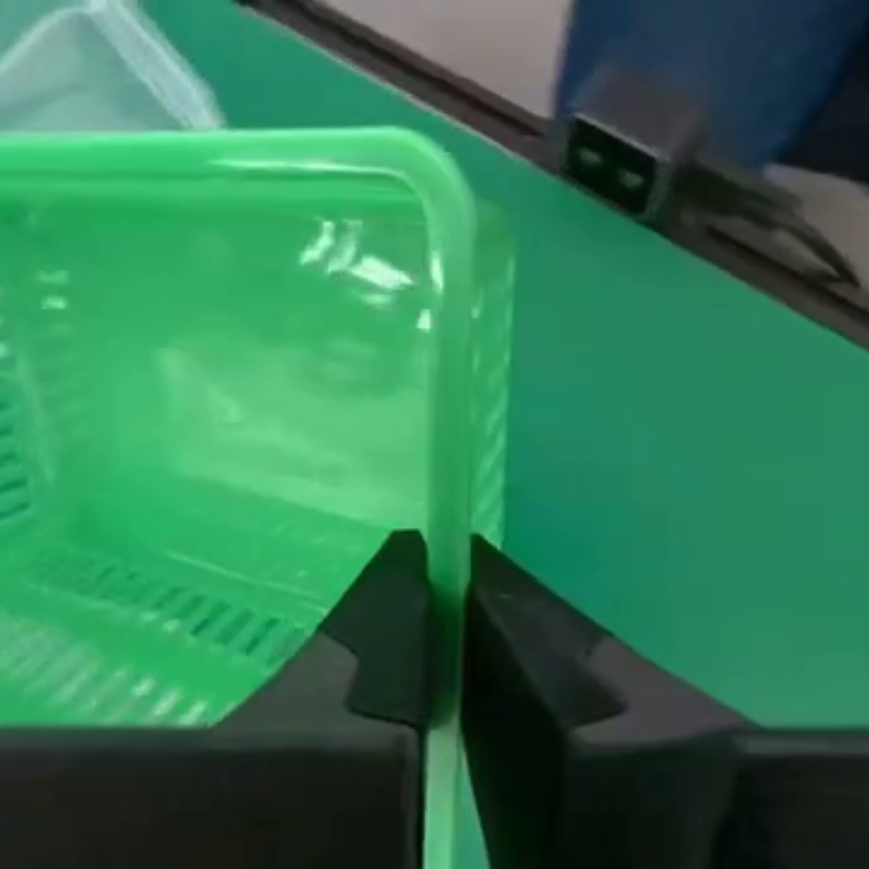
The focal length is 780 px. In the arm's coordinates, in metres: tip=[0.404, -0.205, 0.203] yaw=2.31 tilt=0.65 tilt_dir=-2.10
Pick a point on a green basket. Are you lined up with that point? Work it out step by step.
Green basket: at (165, 389)
Spot straight below the gripper: (513, 627)
Gap right in the picture: about -0.071 m
Gap up in the picture: about 0.050 m
Picture right, in the arm's axes = (cos(yaw), sin(yaw)) = (cos(2.31), sin(2.31)) = (-0.674, 0.739)
Picture up, in the arm's axes = (-sin(yaw), cos(yaw)) = (-0.739, -0.674)
Move = gap right * picture right + gap up * picture up = -0.071 * (-0.674, 0.739) + 0.050 * (-0.739, -0.674) = (0.011, -0.086) m
Goal = tip + move = (0.404, -0.205) + (0.011, -0.086) = (0.415, -0.291) m
Distance to move = sqrt(0.011^2 + (-0.086)^2) = 0.087 m
Lined up (within 0.02 m)? 0.087 >= 0.02, so no
